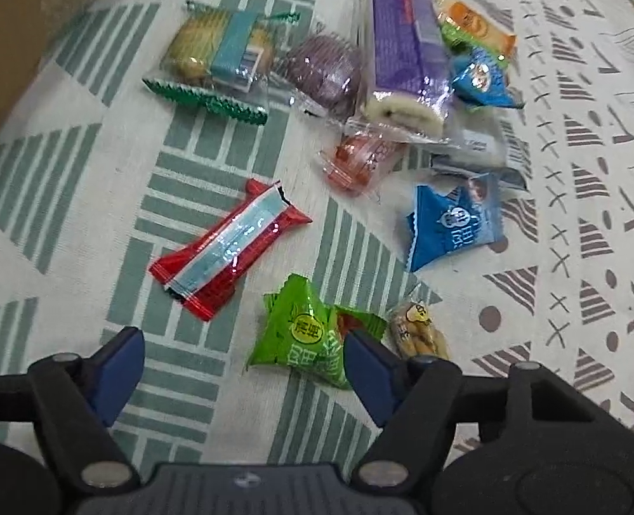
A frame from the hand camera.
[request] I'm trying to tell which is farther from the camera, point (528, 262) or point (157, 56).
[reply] point (528, 262)
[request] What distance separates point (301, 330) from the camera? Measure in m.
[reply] 0.184 m
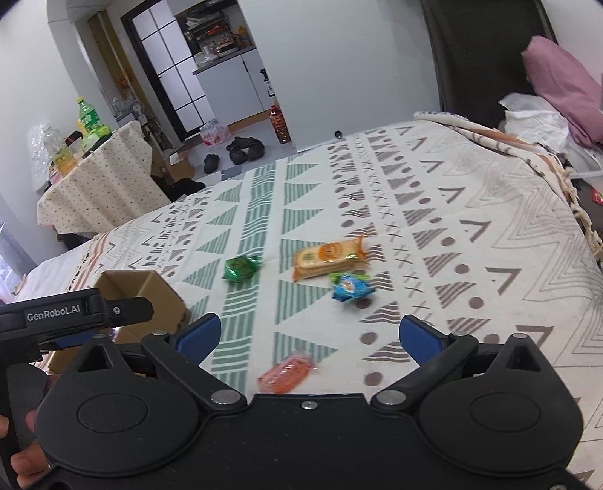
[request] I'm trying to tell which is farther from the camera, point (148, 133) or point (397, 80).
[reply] point (148, 133)
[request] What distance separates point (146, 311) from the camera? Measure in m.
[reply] 0.156 m
